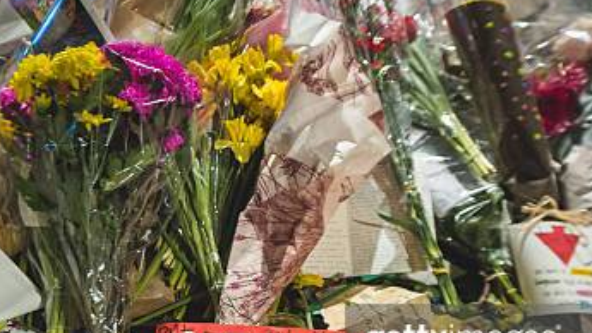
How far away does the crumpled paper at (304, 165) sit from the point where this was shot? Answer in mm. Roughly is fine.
Somewhere near 719 millimeters.
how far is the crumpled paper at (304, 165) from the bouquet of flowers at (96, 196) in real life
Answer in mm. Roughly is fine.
The distance is about 230 millimeters.
